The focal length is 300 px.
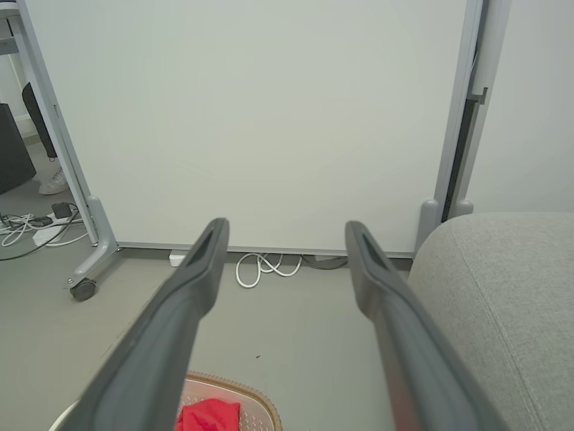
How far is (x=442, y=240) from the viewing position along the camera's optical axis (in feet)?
1.450

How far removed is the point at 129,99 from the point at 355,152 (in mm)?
573

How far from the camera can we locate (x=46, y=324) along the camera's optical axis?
0.763 m

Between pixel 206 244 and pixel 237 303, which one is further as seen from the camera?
pixel 237 303

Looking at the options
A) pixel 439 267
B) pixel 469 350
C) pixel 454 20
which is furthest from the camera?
pixel 454 20

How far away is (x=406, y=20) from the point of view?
55.8cm

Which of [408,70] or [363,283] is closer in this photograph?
[363,283]

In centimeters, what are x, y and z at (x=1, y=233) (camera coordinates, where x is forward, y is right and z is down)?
(121.3, -122.8, 7.6)

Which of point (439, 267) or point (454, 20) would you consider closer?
point (439, 267)

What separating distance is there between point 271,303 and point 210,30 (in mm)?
667

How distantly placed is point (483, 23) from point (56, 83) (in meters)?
0.991

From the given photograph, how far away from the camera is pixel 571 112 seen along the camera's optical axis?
578mm

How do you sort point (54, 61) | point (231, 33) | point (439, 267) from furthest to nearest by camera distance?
1. point (54, 61)
2. point (231, 33)
3. point (439, 267)

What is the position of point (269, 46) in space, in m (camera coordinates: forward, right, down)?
(0.618, -0.038, -0.359)

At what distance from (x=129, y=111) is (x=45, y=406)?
0.676 meters

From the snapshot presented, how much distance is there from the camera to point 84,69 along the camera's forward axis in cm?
69.9

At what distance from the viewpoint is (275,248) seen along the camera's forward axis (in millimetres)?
871

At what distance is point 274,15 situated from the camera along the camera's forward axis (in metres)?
0.587

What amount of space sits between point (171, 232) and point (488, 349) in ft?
2.764

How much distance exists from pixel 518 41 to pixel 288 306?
30.18 inches

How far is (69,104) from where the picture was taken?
0.749 m

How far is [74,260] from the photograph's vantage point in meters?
1.016

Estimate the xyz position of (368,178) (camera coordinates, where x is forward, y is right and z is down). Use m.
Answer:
(0.727, 0.202, -0.091)
